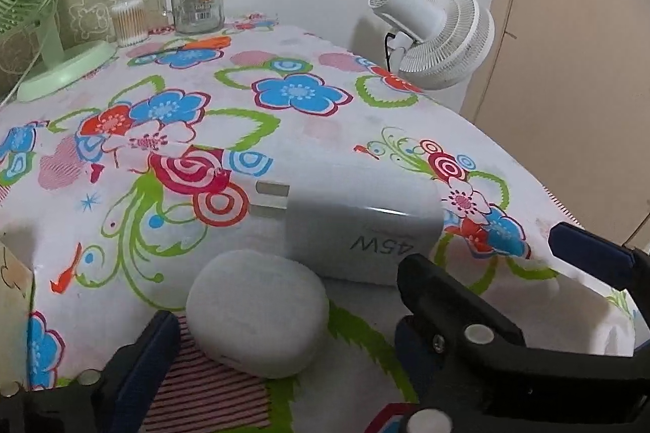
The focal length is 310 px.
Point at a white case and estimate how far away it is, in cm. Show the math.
Position in the image: (258, 318)
Edge pixels: (191, 286), (327, 339)
Apparent size = √((327 − 191)² + (339 − 286)²) = 146 px
True size ≈ 5.2 cm
Depth = focal length × true size / apparent size = 310 × 5.2 / 146 = 11.0 cm
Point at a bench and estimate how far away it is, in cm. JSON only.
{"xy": [333, 132], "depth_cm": 20.5}
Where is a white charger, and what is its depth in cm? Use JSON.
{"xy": [358, 222], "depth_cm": 10.2}
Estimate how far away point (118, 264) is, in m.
0.136
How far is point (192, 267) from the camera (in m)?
0.136
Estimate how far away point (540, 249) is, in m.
0.143
